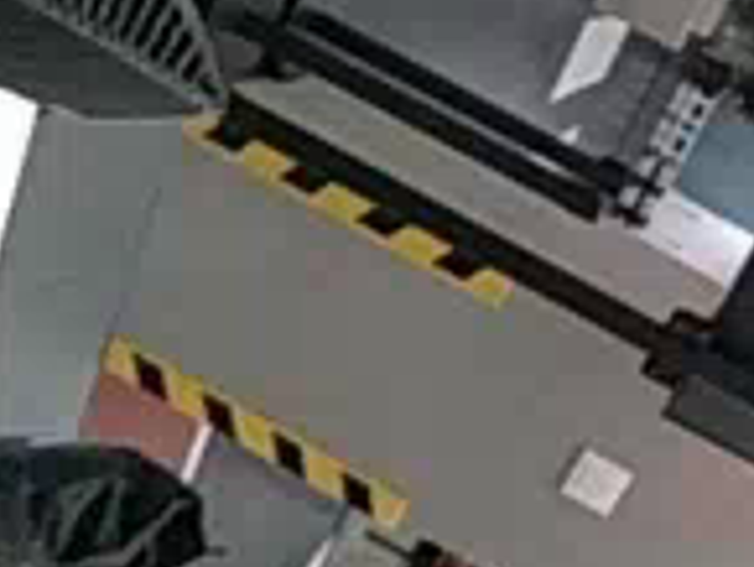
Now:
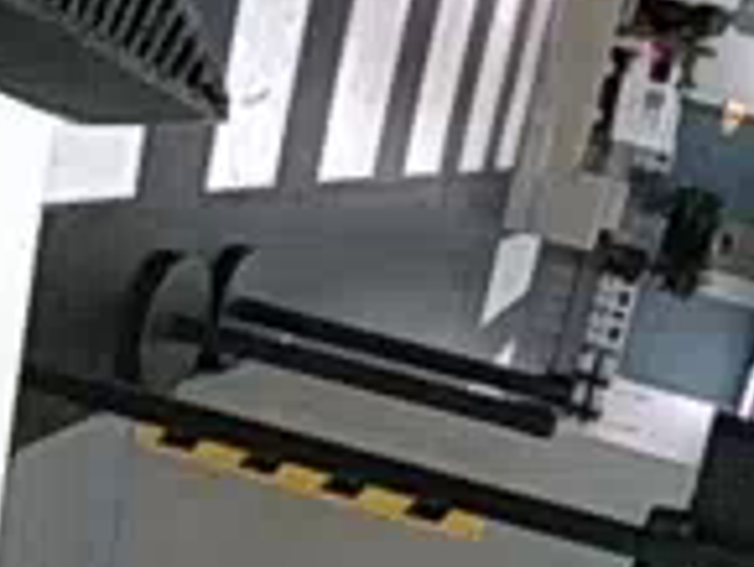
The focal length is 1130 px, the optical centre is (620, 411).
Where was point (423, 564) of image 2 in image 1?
[441, 318]
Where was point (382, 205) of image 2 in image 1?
out of view
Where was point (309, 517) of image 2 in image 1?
[339, 246]
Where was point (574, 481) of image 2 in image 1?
[607, 268]
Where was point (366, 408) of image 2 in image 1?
[418, 152]
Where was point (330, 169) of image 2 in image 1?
out of view
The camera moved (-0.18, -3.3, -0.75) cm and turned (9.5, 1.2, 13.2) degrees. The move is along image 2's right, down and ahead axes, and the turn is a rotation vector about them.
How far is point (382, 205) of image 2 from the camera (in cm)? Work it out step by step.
Same point in image 1: out of view, so can't triangulate
Estimated depth ≈ 389.8 cm
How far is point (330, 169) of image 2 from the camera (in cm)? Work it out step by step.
Same point in image 1: out of view, so can't triangulate
Estimated depth ≈ 325.1 cm
